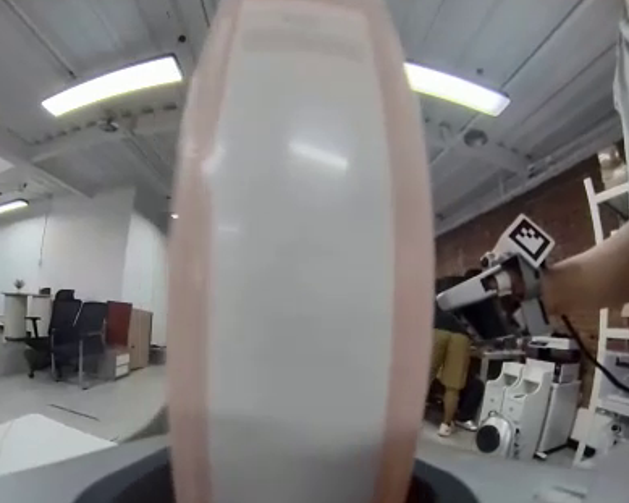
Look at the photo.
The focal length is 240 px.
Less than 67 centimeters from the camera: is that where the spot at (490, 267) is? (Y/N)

Y

